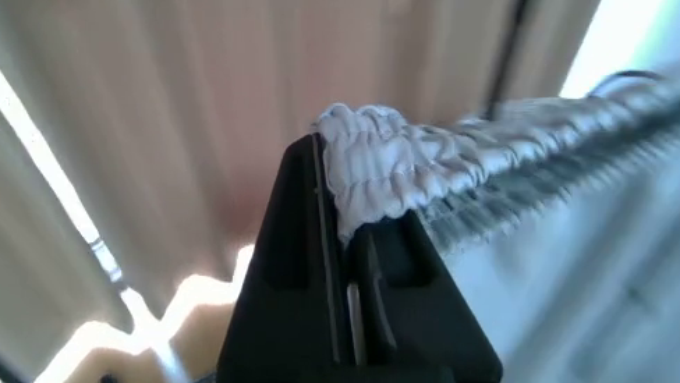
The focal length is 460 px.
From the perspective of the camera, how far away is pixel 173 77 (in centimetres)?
69.6

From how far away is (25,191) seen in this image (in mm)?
667

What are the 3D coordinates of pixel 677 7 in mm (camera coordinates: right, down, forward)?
(836, -460, 1191)

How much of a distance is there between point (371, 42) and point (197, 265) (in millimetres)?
623

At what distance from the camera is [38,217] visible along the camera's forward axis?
71.3cm

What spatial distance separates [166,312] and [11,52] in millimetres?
686

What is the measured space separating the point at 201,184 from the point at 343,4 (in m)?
0.43

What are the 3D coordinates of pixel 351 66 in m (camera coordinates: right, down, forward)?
(0.021, -0.251, 0.898)

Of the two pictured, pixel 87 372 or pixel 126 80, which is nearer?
pixel 126 80

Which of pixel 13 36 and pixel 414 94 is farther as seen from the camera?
pixel 414 94

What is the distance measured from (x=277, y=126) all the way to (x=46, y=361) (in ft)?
2.36

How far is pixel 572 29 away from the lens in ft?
4.21

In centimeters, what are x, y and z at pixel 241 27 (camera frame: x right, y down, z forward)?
(-16.0, -26.8, 71.1)

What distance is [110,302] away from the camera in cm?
91.8

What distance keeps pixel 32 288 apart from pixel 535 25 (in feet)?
4.25

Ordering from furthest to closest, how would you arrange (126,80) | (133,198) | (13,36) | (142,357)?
1. (142,357)
2. (133,198)
3. (126,80)
4. (13,36)

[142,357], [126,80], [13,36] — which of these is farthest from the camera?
[142,357]

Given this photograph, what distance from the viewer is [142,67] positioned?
0.65 meters

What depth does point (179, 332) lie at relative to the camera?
1.04 meters

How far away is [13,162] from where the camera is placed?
624mm

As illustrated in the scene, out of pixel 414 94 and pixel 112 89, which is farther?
pixel 414 94

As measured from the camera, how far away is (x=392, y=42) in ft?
3.02

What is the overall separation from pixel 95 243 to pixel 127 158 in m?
0.18
